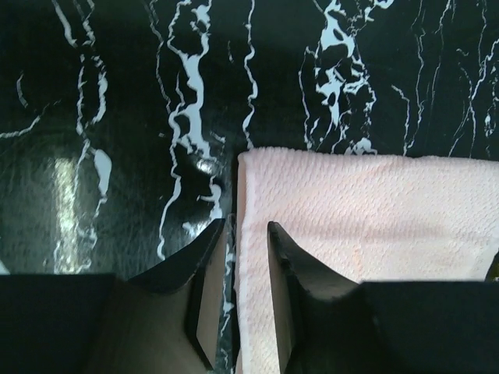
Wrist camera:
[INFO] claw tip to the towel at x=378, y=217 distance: 5.3 in
